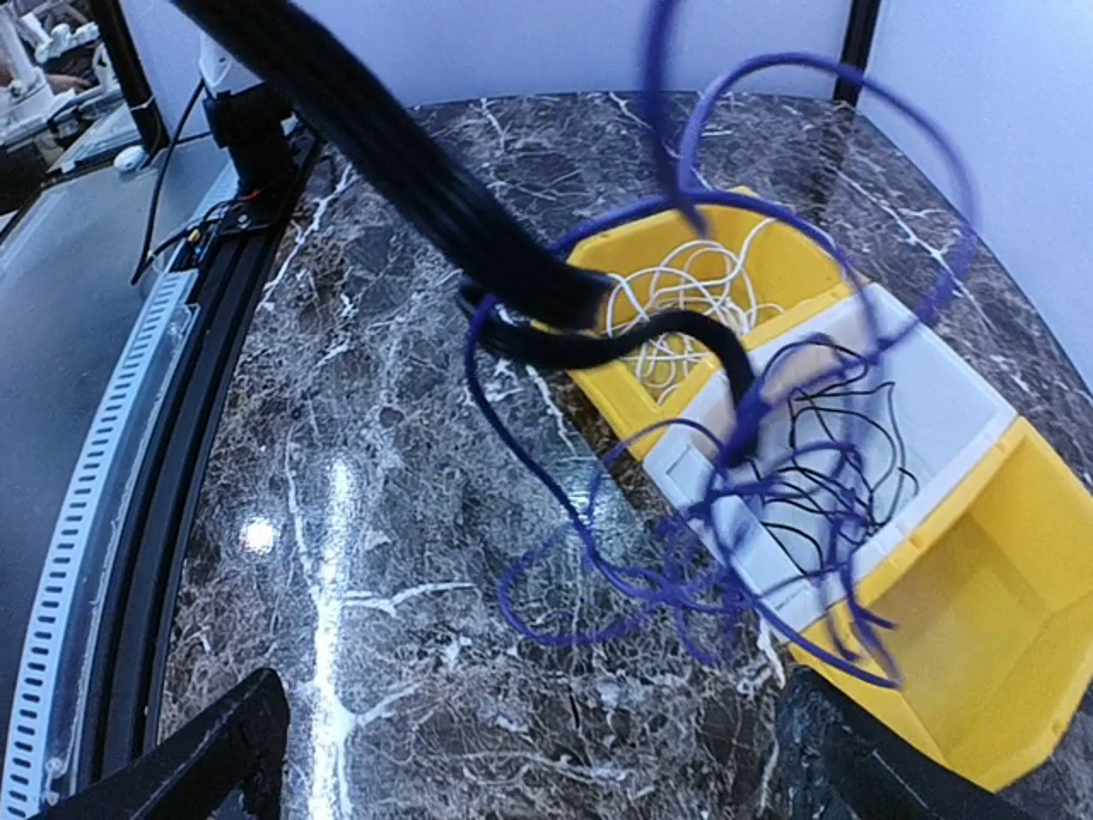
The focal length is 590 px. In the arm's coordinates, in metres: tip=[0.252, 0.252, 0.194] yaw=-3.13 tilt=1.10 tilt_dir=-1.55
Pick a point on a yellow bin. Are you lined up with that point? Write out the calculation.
Yellow bin: pixel (791, 274)
Going straight down, the gripper lands at: (538, 765)
Error right in the image ≈ 0.169 m
Error up in the image ≈ 0.273 m
Image right, in the arm's axes = (cos(yaw), sin(yaw)) = (cos(-3.13), sin(-3.13)) = (-1.000, -0.012)
Image up, in the arm's axes = (-sin(yaw), cos(yaw)) = (0.012, -1.000)
Move = error right · image right + error up · image up = 0.169 · (-1.000, -0.012) + 0.273 · (0.012, -1.000) = (-0.166, -0.275) m
Goal = tip + move = (0.252, 0.252) + (-0.166, -0.275) = (0.086, -0.023) m
Distance to move = √((-0.166)² + (-0.275)²) = 0.321 m
Lined up (within 0.02 m)? 0.321 ≥ 0.02, so no
